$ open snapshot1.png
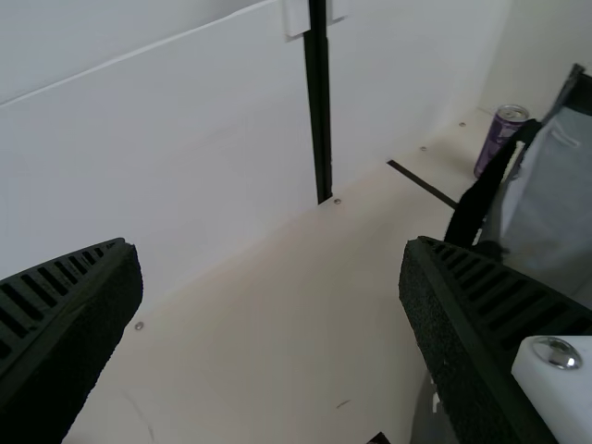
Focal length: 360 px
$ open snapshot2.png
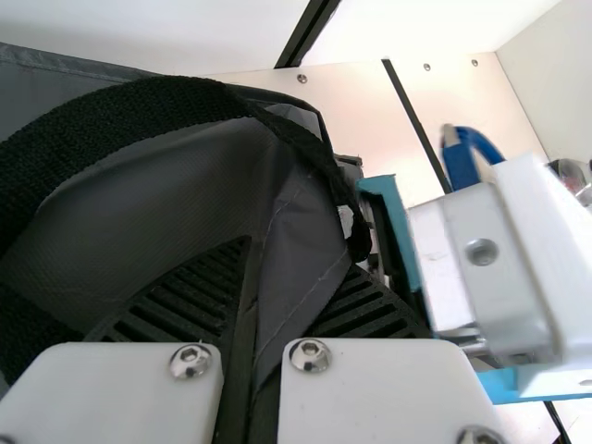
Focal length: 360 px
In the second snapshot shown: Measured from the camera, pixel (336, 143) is 48.1 centimeters away.
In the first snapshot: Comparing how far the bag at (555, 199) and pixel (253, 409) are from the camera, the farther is pixel (253, 409).
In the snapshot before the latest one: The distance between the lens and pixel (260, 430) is 50.4 centimeters.
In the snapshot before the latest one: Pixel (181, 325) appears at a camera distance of 61.6 centimeters.
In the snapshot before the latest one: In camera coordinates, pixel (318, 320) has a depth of 60.0 centimeters.
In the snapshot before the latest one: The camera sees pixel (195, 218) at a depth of 58.0 centimeters.
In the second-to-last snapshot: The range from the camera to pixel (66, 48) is 36.1 centimeters.
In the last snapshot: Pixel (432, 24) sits 52.9 centimeters from the camera.
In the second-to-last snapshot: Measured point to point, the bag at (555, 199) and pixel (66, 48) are 50.0 centimeters apart.
